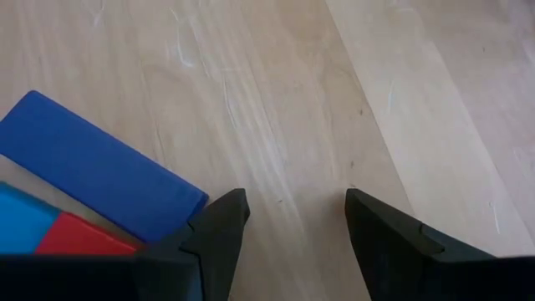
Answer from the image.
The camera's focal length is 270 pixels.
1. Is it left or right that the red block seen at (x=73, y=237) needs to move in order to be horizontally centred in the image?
Right.
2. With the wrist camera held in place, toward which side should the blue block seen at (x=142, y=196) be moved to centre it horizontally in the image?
Right.
